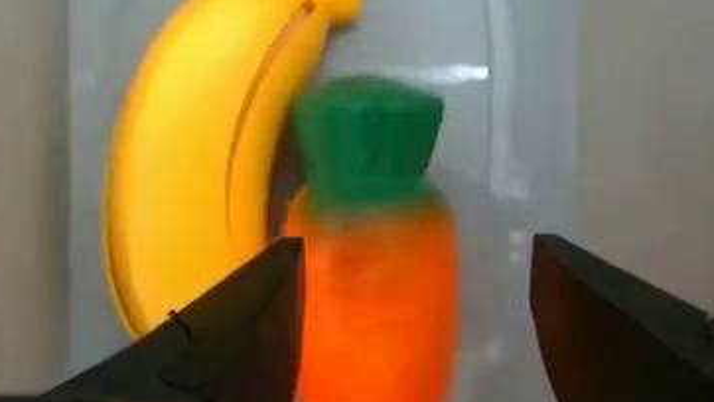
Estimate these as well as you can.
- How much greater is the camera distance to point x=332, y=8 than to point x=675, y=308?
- roughly 6.0 centimeters
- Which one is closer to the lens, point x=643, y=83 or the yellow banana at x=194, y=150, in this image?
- the yellow banana at x=194, y=150
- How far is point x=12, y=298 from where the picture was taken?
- roughly 13.7 centimeters
